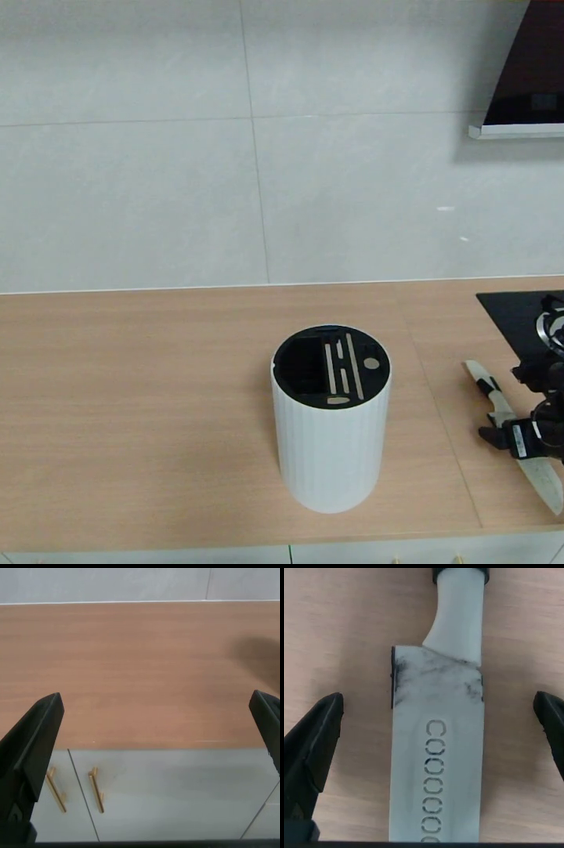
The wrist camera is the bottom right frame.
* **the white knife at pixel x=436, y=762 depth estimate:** 0.119 metres
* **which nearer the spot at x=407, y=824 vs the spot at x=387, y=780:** the spot at x=407, y=824
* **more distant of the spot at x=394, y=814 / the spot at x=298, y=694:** the spot at x=298, y=694
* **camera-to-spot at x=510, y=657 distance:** 0.149 metres
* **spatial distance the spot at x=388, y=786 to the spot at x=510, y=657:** 0.101 metres
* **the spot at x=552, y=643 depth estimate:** 0.151 metres
